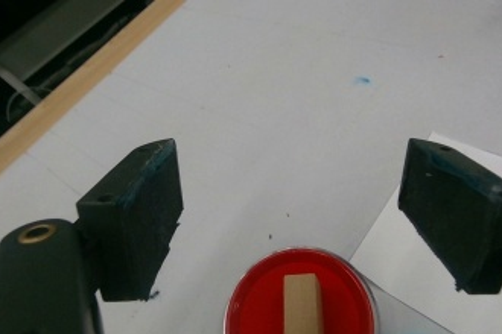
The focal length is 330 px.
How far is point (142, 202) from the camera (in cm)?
8.2
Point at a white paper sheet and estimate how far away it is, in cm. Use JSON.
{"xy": [393, 258], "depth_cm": 18.2}
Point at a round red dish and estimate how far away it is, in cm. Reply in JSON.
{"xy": [254, 308], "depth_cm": 17.6}
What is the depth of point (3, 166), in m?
0.332
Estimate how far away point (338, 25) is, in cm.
30.1
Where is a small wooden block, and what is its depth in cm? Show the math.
Location: (301, 292)
Edge pixels: (285, 316), (321, 316)
Apparent span = 321 − 285 = 36 px
Actual span ≈ 1.6 cm
Depth = focal length × actual span / apparent span = 330 × 1.6 / 36 = 14.7 cm
